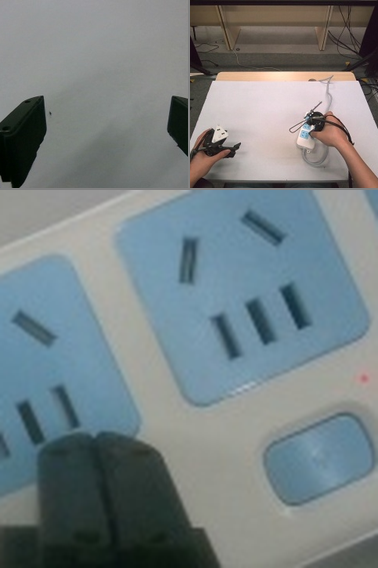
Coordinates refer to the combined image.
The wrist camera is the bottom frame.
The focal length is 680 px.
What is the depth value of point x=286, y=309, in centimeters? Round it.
12 cm
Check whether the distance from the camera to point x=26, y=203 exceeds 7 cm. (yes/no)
yes
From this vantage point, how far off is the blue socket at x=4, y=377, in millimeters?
110 mm
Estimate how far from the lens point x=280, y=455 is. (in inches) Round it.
5 in
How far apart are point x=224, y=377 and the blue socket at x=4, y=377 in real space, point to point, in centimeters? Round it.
4 cm
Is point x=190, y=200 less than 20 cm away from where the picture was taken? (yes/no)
yes
